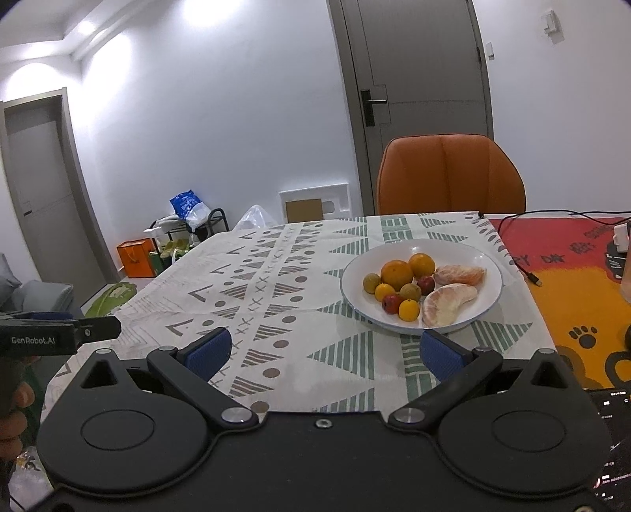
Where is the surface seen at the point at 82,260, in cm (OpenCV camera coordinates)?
(-233.0, 0.2, 213.2)

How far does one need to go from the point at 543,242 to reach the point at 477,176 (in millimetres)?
431

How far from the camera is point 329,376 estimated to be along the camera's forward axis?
28.3cm

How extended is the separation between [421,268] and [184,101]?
2.123 meters

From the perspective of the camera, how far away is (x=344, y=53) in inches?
57.33

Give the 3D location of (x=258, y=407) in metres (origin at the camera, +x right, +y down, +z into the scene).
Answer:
(-0.064, 0.144, 0.258)

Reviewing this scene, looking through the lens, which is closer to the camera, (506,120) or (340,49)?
(506,120)

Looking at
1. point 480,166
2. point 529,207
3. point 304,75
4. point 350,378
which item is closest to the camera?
point 350,378

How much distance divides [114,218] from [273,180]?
1.764m

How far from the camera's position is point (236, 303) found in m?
0.439

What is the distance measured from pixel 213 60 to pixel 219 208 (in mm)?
1098

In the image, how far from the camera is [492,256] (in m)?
0.413

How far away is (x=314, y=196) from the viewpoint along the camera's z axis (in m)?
1.889

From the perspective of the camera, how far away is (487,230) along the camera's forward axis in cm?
48.4

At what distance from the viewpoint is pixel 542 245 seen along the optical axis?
0.438m

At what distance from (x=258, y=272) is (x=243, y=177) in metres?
1.629

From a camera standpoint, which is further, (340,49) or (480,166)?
(340,49)

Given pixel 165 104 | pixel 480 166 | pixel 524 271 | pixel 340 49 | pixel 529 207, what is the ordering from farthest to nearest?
pixel 165 104 > pixel 340 49 > pixel 529 207 > pixel 480 166 > pixel 524 271

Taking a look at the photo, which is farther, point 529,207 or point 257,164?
point 257,164

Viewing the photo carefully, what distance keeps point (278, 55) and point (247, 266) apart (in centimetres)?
163.8

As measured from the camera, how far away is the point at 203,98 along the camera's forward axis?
5.617ft

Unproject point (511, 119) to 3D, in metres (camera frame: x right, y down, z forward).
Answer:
(0.996, -0.750, 1.199)

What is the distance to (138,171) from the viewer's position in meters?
2.058
